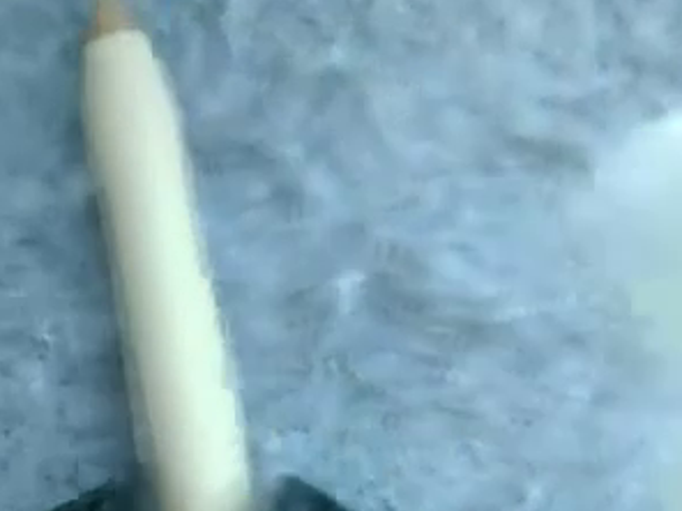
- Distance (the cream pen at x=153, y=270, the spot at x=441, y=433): 40 mm
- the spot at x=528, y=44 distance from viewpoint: 132 mm
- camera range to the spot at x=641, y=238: 131 mm
